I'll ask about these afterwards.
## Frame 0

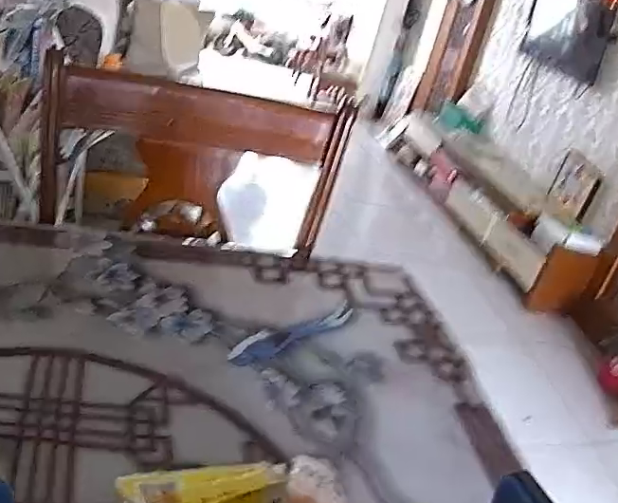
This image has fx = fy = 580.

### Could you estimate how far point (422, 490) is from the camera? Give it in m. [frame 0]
0.48

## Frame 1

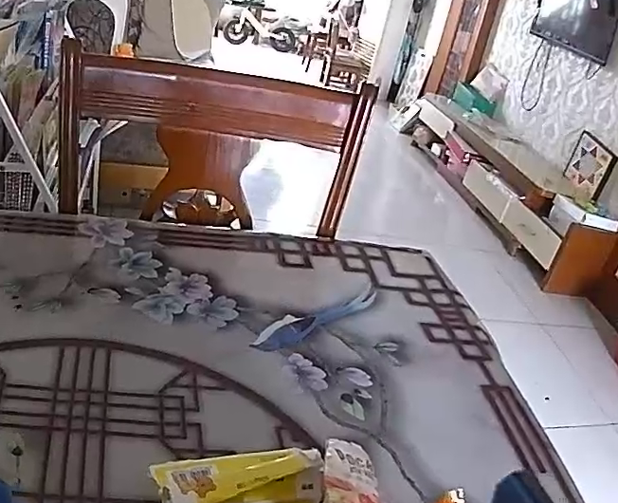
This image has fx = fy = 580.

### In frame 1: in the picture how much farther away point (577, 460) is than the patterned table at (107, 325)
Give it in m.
1.12

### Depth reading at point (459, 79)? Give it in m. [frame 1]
4.14

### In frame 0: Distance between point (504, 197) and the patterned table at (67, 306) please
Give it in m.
2.76

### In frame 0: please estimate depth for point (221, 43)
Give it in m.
5.18

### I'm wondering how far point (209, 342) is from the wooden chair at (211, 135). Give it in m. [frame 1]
0.31

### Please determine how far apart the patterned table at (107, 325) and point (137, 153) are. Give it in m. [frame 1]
1.60

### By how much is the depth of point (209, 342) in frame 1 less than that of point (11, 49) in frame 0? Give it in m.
0.73

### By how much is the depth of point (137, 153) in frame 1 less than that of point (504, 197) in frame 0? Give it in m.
0.96

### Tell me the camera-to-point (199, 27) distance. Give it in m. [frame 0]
3.26

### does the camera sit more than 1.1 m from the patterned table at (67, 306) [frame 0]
No.

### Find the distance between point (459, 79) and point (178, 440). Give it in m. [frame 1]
4.15

